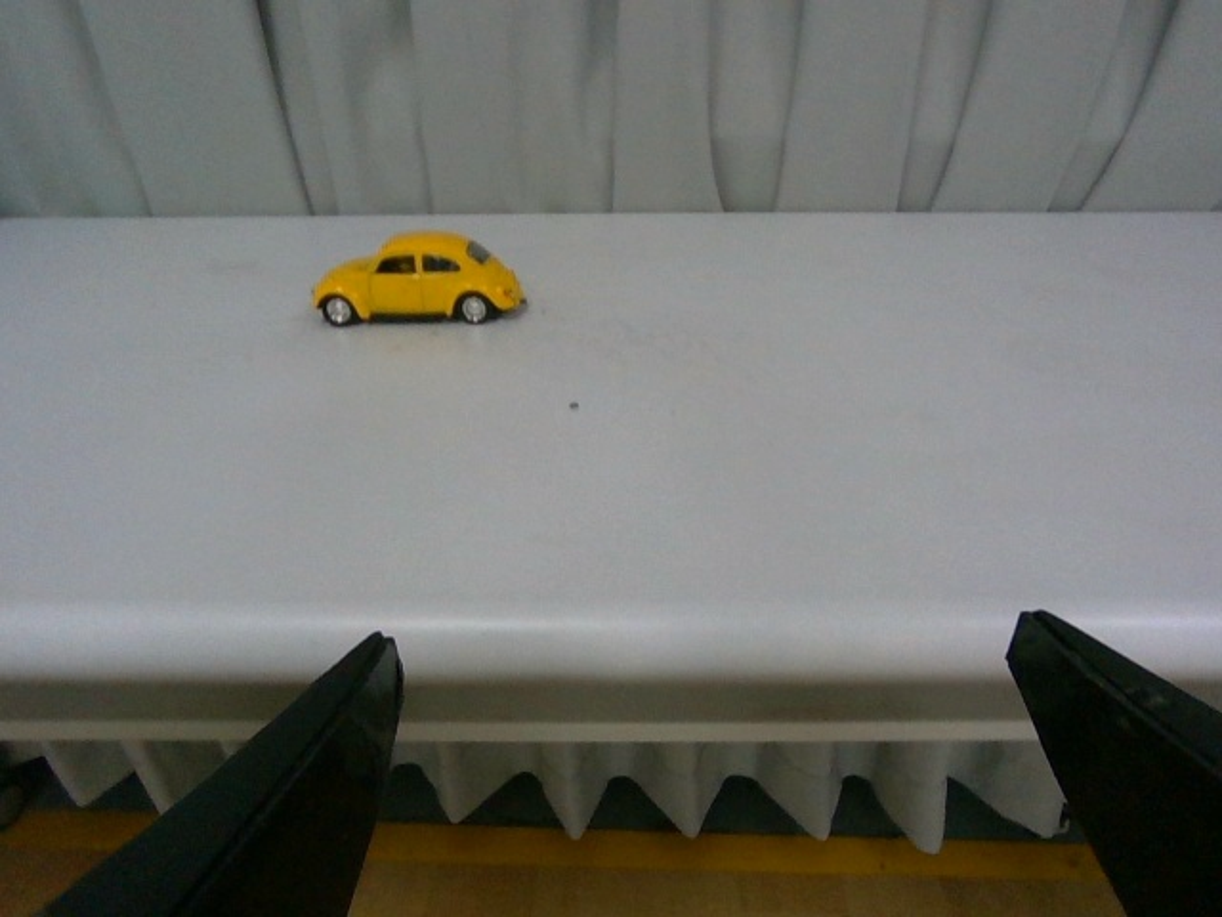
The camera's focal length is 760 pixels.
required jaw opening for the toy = 0.049 m
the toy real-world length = 0.119 m
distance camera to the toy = 0.456 m
